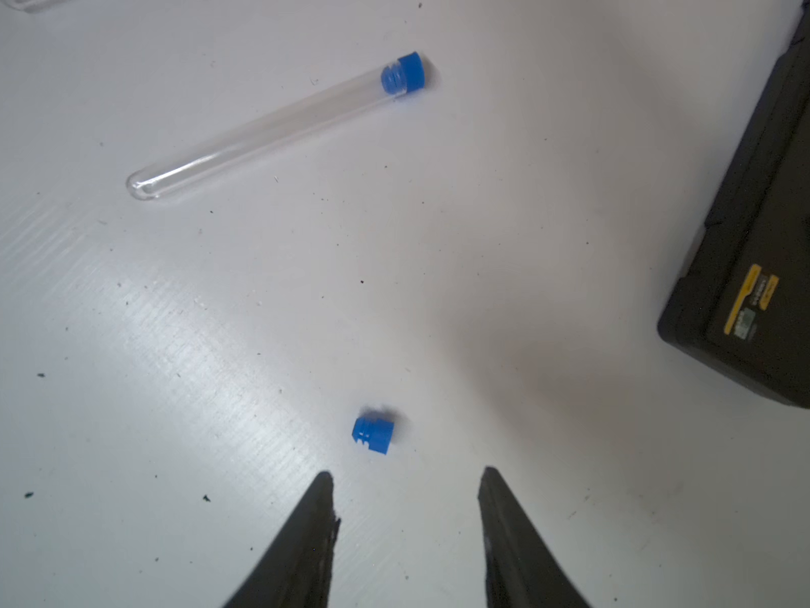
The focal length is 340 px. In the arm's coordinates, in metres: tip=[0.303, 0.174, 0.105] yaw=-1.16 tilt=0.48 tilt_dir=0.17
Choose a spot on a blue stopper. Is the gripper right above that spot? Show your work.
Blue stopper: pixel (373, 429)
Where the gripper would land: (379, 392)
Error right in the image ≈ -0.004 m
Error up in the image ≈ -0.016 m
Image right, in the arm's axes = (cos(yaw), sin(yaw)) = (cos(-1.16), sin(-1.16)) = (0.399, -0.917)
Image up, in the arm's axes = (-sin(yaw), cos(yaw)) = (0.917, 0.399)
Move = error right · image right + error up · image up = -0.004 · (0.399, -0.917) + (-0.016) · (0.917, 0.399) = (-0.016, -0.003) m
Goal = tip + move = (0.303, 0.174) + (-0.016, -0.003) = (0.287, 0.171) m
Length of the move = √((-0.016)² + (-0.003)²) = 0.016 m
Lined up (within 0.02 m)? 0.016 < 0.02, so yes
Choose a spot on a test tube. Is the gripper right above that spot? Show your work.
Test tube: pixel (397, 79)
Where the gripper would land: (379, 392)
Error right in the image ≈ 0.007 m
Error up in the image ≈ 0.161 m
Image right, in the arm's axes = (cos(yaw), sin(yaw)) = (cos(-1.16), sin(-1.16)) = (0.399, -0.917)
Image up, in the arm's axes = (-sin(yaw), cos(yaw)) = (0.917, 0.399)
Move = error right · image right + error up · image up = 0.007 · (0.399, -0.917) + 0.161 · (0.917, 0.399) = (0.150, 0.058) m
Goal = tip + move = (0.303, 0.174) + (0.150, 0.058) = (0.453, 0.232) m
Length of the move = √(0.150² + 0.058²) = 0.161 m
Lined up (within 0.02 m)? 0.161 ≥ 0.02, so no
